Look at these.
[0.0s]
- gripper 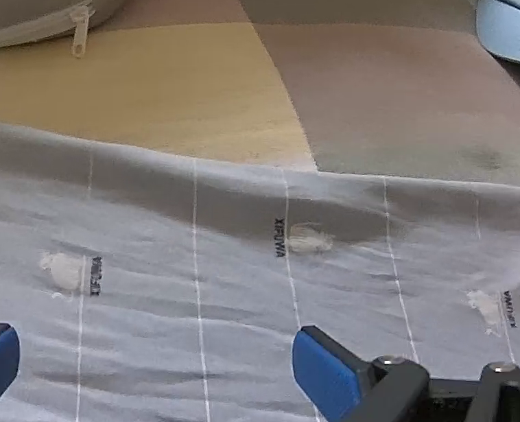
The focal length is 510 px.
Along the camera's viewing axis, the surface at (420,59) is 14 inches out.
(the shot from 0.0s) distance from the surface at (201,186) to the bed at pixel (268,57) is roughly 5 inches
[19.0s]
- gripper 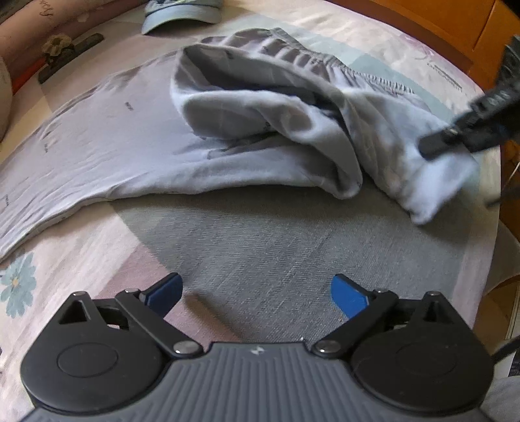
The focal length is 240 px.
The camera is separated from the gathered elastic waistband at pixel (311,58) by 10 inches.
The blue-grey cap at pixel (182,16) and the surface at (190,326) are 18 inches apart.
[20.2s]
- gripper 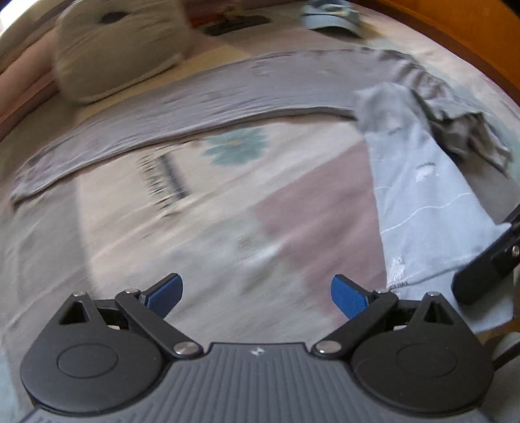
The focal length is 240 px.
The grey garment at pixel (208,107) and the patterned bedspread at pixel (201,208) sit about 6 inches from each other.
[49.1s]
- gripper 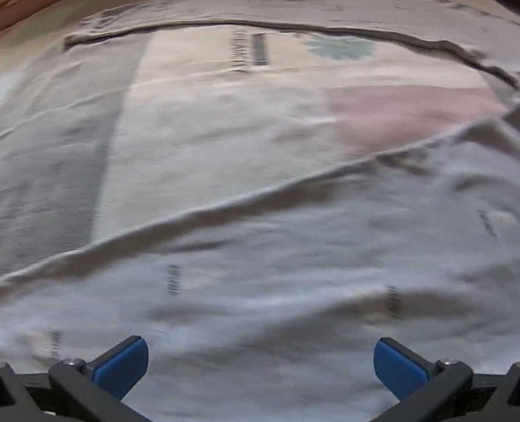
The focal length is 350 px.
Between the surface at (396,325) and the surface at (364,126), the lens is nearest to the surface at (396,325).
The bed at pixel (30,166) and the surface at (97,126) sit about 3 inches from each other.
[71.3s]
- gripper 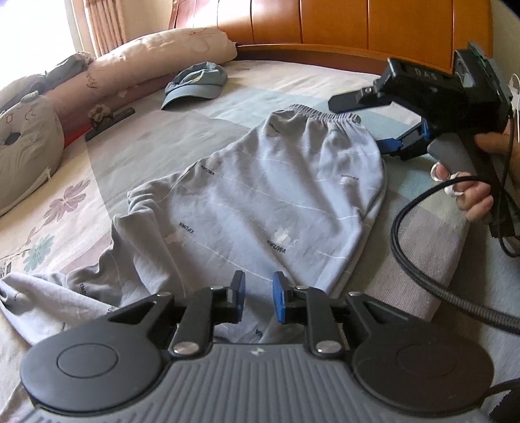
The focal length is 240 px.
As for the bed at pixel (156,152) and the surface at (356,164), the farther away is the bed at pixel (156,152).
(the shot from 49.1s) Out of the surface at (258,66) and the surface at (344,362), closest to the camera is the surface at (344,362).
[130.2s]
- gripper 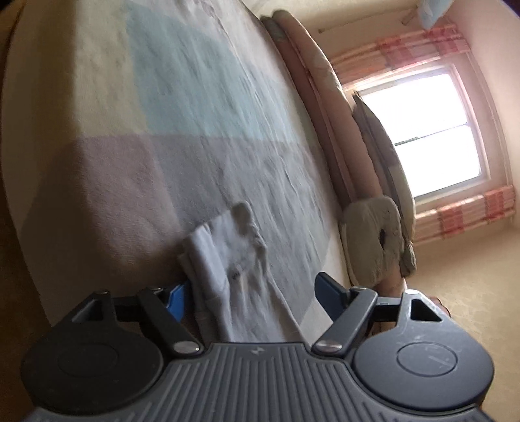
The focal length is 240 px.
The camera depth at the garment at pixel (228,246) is 7 inches.
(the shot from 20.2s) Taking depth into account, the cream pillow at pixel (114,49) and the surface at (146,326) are 19 inches apart.
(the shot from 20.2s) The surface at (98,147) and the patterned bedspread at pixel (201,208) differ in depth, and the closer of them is the patterned bedspread at pixel (201,208).
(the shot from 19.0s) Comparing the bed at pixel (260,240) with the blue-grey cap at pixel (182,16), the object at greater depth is the blue-grey cap.
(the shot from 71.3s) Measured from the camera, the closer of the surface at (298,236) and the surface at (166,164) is the surface at (298,236).
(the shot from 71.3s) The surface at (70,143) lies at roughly 21 inches from the camera.
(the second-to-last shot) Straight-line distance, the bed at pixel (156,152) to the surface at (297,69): 20 inches.
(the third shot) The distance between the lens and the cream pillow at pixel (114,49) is 12 inches.
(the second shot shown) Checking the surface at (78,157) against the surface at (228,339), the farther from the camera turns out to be the surface at (78,157).
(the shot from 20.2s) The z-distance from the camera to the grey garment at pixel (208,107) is 12 inches.
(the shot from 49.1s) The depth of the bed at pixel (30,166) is 11 inches.
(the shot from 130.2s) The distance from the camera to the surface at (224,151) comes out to 9 inches.
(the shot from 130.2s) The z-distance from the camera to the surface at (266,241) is 10 inches.
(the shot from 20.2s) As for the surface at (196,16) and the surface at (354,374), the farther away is the surface at (196,16).
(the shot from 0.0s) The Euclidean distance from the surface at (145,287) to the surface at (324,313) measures 3 inches.
